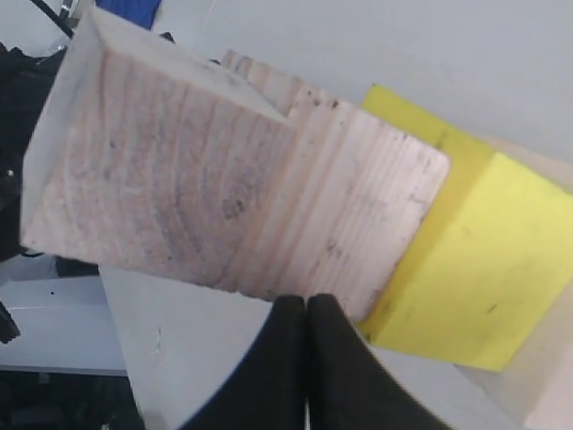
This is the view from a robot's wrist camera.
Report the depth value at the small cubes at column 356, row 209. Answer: The camera is 123 millimetres from the small cubes at column 356, row 209.
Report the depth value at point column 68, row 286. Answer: The camera is 1317 millimetres from point column 68, row 286.
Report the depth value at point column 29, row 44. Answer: The camera is 1796 millimetres from point column 29, row 44.
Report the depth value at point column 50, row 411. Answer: The camera is 1613 millimetres from point column 50, row 411.
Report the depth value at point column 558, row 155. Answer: The camera is 262 millimetres from point column 558, row 155.
